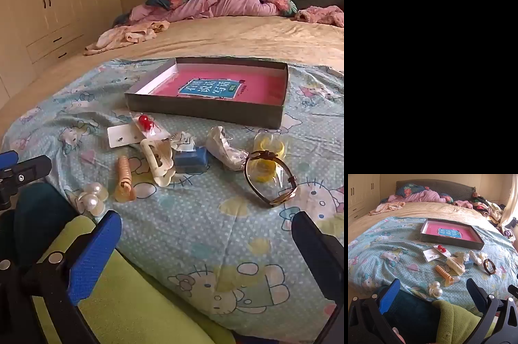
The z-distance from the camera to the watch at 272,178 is 24.4cm.
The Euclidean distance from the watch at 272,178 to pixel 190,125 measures 16.4cm.
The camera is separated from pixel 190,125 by 34.5cm.
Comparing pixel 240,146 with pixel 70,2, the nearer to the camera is pixel 240,146.
